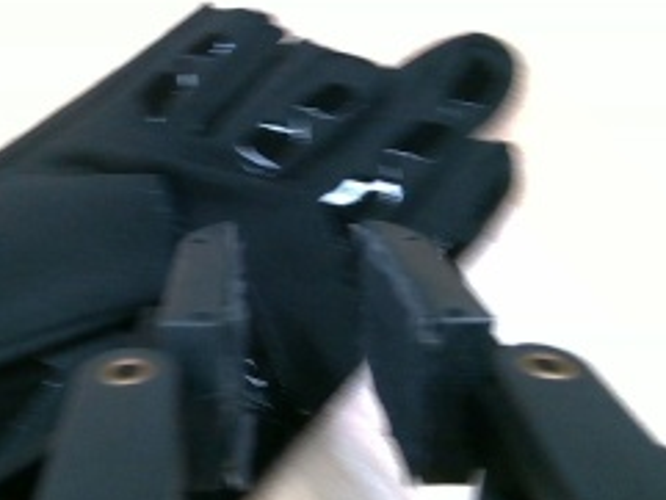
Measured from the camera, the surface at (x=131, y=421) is 59 mm away.
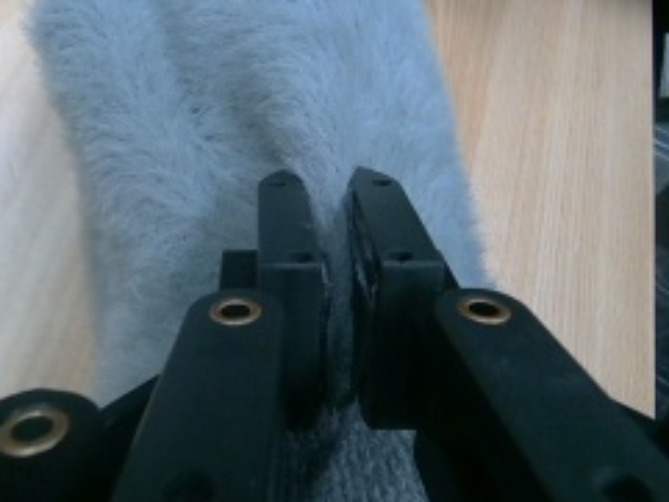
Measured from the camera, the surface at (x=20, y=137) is 177 mm away.
